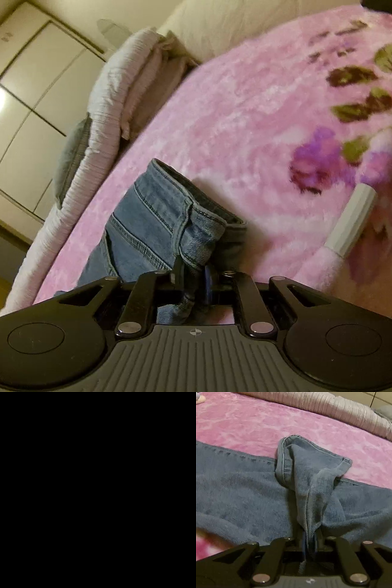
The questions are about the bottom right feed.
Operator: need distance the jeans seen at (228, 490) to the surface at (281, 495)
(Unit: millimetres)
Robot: 58 millimetres
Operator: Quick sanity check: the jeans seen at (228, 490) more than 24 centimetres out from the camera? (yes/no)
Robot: no
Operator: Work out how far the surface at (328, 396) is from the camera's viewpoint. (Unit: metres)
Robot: 0.614 metres
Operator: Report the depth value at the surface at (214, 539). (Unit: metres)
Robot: 0.132 metres
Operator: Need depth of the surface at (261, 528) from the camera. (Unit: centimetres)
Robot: 14.8 centimetres
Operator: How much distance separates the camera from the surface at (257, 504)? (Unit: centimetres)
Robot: 16.6 centimetres
